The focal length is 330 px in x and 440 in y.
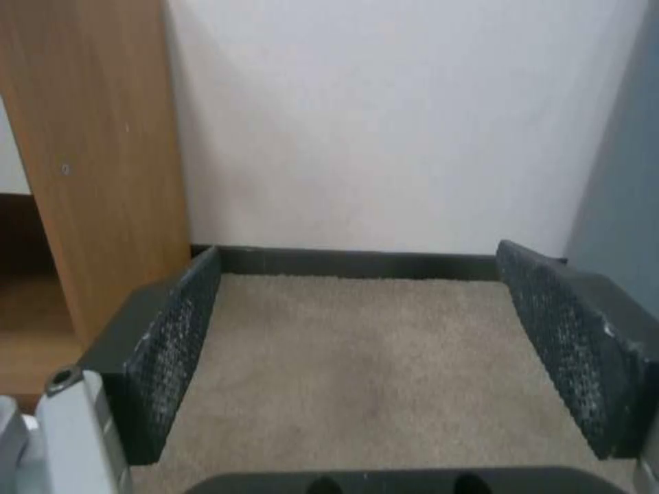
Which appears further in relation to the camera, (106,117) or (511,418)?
(511,418)

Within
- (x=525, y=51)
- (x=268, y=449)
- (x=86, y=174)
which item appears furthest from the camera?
(x=525, y=51)

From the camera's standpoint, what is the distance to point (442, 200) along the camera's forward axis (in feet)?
2.503

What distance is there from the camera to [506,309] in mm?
779

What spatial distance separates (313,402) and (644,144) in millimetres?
738

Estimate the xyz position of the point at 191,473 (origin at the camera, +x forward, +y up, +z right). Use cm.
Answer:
(46.7, -24.3, -19.7)

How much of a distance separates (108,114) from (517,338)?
0.801 meters

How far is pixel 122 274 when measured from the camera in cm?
47.7

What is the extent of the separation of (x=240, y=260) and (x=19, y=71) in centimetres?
50.2

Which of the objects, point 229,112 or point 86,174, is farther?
point 229,112

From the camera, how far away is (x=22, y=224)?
0.654m

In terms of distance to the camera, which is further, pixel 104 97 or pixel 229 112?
pixel 229 112

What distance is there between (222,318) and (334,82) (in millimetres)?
418

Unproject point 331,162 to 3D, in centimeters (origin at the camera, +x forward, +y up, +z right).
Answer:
(70.8, 13.3, 0.1)

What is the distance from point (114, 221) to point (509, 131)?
0.741 metres

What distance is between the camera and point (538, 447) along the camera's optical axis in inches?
21.35

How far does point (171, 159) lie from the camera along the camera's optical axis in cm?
62.3

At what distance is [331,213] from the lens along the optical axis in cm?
75.7

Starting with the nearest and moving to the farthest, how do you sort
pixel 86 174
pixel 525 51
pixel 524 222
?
pixel 86 174 → pixel 525 51 → pixel 524 222

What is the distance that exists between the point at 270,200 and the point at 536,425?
1.973 feet

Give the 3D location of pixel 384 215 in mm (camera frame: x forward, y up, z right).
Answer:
(767, 52, 122)

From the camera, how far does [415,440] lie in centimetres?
53.5

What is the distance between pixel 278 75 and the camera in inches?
24.86
